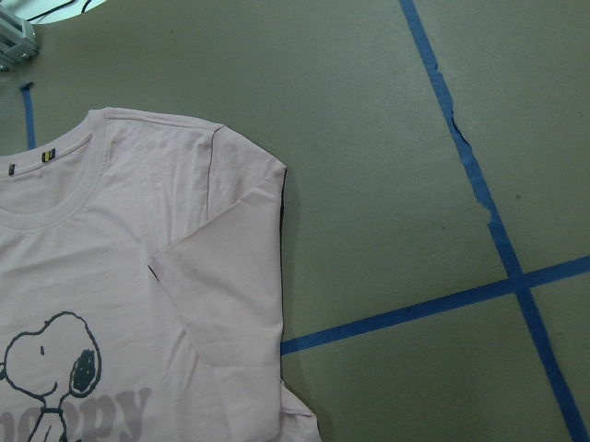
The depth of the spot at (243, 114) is 15.2 inches.
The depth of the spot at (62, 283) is 15.9 inches.
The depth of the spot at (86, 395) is 14.6 inches.
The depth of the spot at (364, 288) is 12.7 inches.
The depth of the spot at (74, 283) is 15.8 inches.
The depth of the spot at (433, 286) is 12.1 inches.
